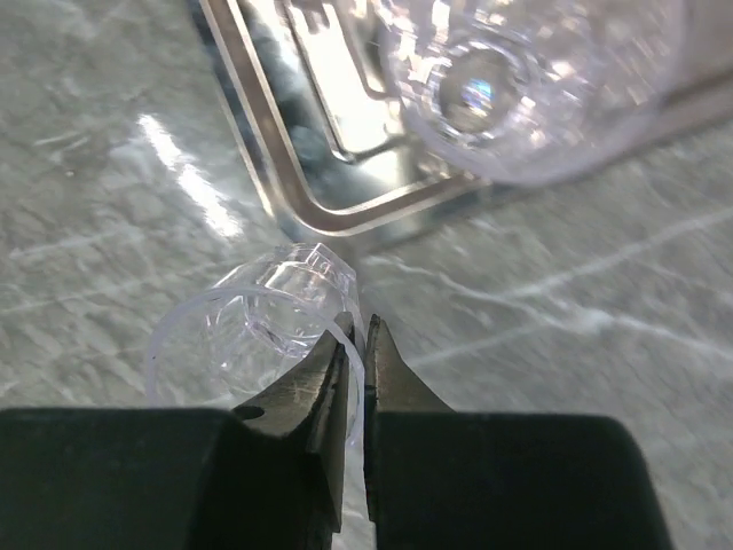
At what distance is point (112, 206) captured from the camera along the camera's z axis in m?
0.24

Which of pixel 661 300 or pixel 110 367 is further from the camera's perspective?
pixel 110 367

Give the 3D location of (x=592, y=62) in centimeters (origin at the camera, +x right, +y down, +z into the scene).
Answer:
(10.2, -9.9, 21.0)

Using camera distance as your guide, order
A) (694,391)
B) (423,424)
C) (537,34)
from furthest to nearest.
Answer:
(694,391)
(537,34)
(423,424)

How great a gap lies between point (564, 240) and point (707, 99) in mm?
88

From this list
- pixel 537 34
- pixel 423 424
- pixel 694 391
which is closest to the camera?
pixel 423 424

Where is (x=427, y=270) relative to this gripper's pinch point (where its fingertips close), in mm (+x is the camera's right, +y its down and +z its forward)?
(32, -19, 83)

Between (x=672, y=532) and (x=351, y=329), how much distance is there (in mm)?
245

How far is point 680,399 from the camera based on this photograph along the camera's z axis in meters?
0.24

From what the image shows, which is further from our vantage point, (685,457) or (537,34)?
(685,457)

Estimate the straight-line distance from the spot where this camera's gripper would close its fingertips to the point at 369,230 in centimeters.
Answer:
8.3

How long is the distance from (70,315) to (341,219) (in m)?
0.16

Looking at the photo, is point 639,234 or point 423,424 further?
point 639,234

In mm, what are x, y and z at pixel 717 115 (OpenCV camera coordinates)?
(156, -72, 204)

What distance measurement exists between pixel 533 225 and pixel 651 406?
117 millimetres

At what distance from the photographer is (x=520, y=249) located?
22.8cm

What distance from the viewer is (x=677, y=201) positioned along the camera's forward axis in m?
0.22

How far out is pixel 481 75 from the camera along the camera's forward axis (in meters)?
0.21

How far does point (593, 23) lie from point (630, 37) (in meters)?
0.02

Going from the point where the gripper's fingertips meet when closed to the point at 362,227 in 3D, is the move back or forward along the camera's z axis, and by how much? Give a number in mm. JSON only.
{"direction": "forward", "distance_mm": 75}

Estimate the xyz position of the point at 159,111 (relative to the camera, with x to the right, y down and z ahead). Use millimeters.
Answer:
(-109, -81, 227)

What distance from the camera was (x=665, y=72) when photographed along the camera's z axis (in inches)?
8.22

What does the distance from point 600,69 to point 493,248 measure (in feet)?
0.32

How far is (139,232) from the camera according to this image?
0.24 metres

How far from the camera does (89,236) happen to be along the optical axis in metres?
0.24

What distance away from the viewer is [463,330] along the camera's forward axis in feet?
0.78

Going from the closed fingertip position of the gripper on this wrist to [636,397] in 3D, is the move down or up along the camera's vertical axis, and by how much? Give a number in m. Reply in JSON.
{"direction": "down", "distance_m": 0.048}
